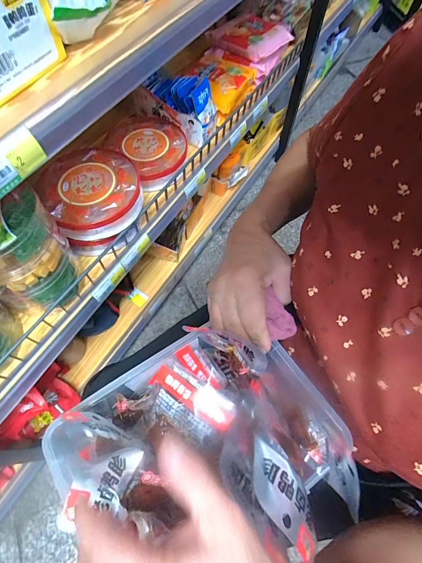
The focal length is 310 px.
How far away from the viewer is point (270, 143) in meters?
1.086

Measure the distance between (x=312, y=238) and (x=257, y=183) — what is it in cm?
93.0

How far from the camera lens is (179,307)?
92.9 cm

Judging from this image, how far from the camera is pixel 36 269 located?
41.8 centimetres

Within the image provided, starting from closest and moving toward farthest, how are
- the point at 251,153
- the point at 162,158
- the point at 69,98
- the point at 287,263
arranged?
the point at 287,263, the point at 69,98, the point at 162,158, the point at 251,153

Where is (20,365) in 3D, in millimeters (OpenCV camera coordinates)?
(-302, 133, 481)

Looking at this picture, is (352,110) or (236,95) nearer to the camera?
(352,110)

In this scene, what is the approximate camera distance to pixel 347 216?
9.54 inches

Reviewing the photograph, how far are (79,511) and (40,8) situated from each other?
0.437 m

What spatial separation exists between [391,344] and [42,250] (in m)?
0.416

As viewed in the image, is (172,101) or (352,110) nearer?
(352,110)

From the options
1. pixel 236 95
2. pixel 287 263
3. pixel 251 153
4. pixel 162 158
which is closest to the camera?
pixel 287 263

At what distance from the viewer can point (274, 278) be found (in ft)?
0.951

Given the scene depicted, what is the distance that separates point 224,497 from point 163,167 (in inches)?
22.78

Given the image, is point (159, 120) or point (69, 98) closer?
point (69, 98)

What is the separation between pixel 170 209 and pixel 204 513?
1.810 feet

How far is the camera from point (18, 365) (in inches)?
18.82

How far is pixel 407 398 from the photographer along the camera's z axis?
0.686 feet

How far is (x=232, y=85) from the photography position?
0.709 meters

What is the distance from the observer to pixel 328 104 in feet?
4.489

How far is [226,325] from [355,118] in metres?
0.196

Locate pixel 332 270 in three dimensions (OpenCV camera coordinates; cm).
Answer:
(9.9, -0.9, 25.1)

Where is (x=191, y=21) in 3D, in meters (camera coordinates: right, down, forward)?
(-0.027, -0.356, 0.415)
